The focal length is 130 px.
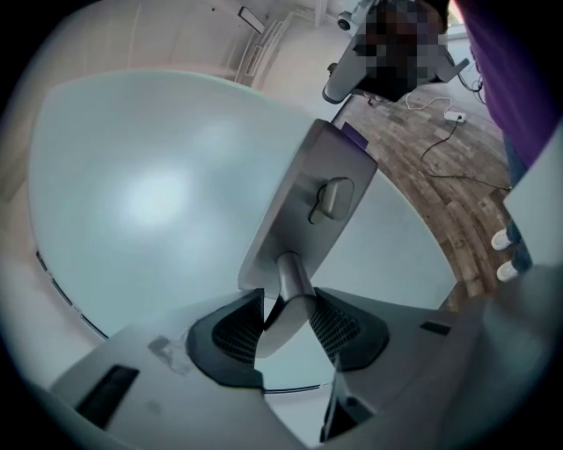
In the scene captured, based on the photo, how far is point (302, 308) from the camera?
80mm

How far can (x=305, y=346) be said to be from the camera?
30.7 centimetres

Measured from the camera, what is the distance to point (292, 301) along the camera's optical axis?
7.9 centimetres

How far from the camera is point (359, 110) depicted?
6.820 feet

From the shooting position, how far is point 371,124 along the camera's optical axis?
1660 millimetres

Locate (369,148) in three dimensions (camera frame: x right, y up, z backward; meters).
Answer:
(1.257, 1.115, -1.582)

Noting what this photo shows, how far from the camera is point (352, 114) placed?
2317 millimetres

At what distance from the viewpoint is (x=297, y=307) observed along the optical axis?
0.08 metres

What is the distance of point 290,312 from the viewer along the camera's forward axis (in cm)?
7.8

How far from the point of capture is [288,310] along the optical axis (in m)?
0.08
